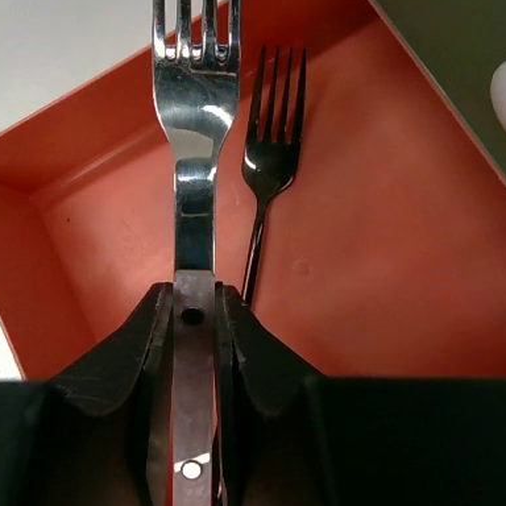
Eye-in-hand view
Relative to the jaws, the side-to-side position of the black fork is 0.032 metres right.
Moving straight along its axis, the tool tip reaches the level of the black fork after 0.084 metres.
